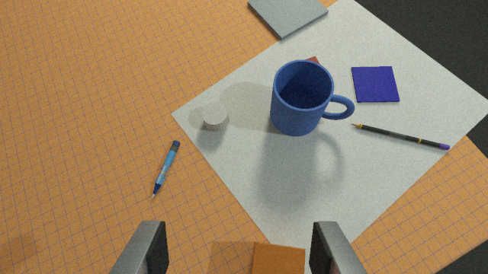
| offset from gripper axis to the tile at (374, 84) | right by 213 mm and up by 10 mm |
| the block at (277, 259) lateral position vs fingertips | right by 40 mm |
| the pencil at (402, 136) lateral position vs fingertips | right by 235 mm |
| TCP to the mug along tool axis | 332 mm |
